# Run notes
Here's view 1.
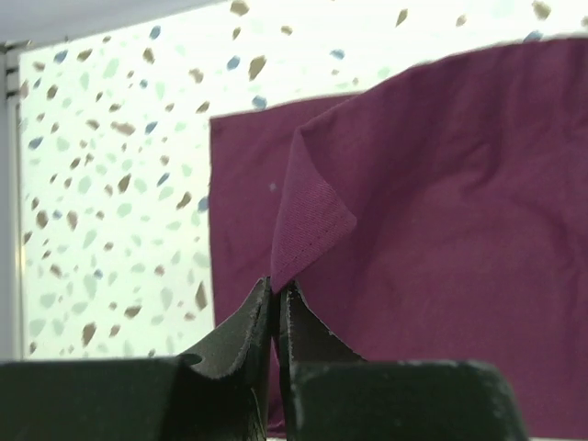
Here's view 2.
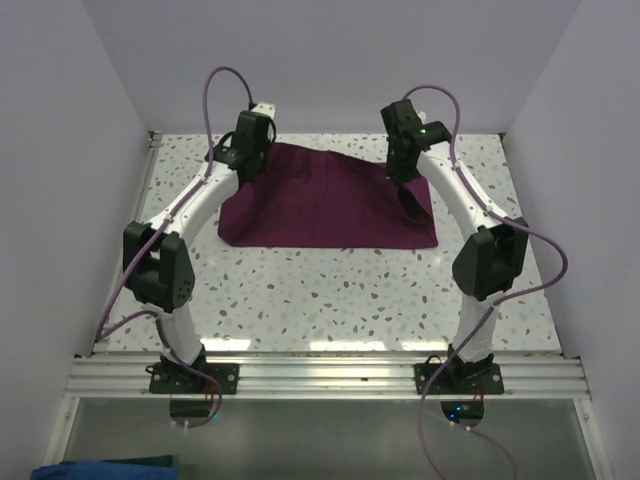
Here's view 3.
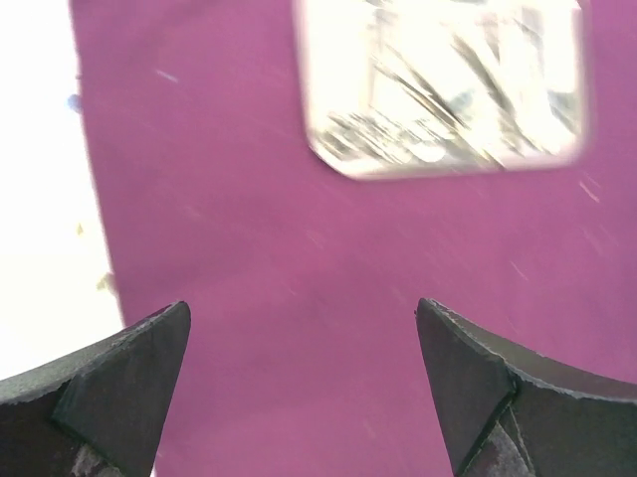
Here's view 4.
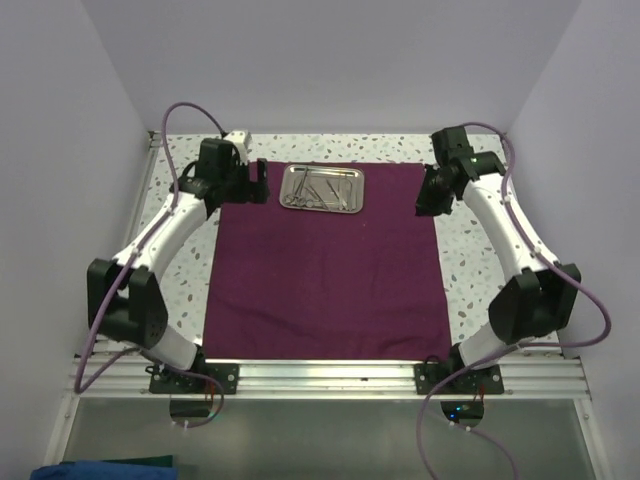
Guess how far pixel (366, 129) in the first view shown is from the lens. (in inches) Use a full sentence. In camera coordinates, pixel (366, 129) in the first view shown has a depth of 10.6 in.
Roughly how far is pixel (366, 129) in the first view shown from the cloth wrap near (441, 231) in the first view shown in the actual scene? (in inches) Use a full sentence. Pixel (366, 129) in the first view shown and the cloth wrap near (441, 231) in the first view shown are 4.1 in apart.
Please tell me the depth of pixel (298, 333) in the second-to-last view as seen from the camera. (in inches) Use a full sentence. Pixel (298, 333) in the second-to-last view sits 12.0 in from the camera.
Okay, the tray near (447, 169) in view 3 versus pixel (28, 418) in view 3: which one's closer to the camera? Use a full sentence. Between the tray near (447, 169) in view 3 and pixel (28, 418) in view 3, the one that comes first in depth is pixel (28, 418) in view 3.
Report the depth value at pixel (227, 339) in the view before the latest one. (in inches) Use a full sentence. Looking through the camera, pixel (227, 339) in the view before the latest one is about 11.7 in away.
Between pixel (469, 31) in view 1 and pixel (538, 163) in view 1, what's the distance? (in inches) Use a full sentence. A straight line from pixel (469, 31) in view 1 to pixel (538, 163) in view 1 would be 5.2 in long.
